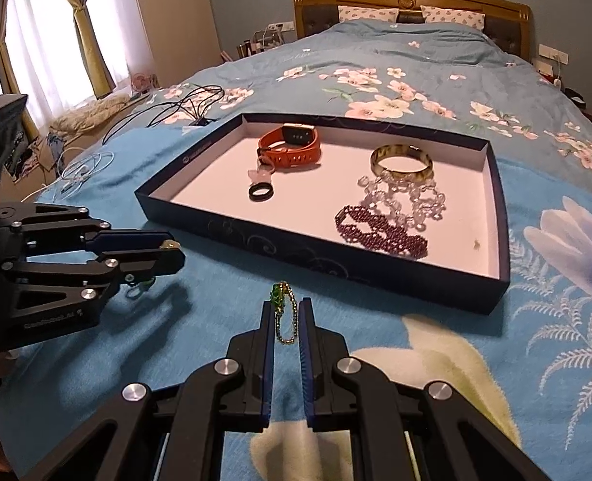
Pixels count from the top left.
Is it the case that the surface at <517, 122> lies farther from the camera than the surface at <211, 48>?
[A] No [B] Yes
A
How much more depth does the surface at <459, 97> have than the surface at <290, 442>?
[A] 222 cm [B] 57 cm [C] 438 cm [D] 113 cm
B
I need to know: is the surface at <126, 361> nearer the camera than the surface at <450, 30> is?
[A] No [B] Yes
B
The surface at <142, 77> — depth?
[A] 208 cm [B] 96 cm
A
